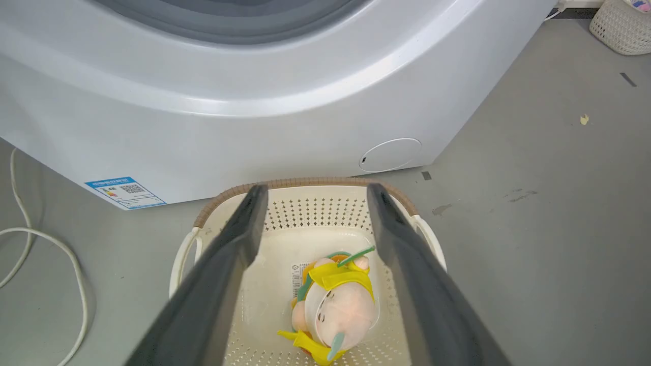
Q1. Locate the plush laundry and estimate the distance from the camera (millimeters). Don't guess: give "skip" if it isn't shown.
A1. [338, 304], 275 mm

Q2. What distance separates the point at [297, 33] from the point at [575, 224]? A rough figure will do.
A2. roughly 652 mm

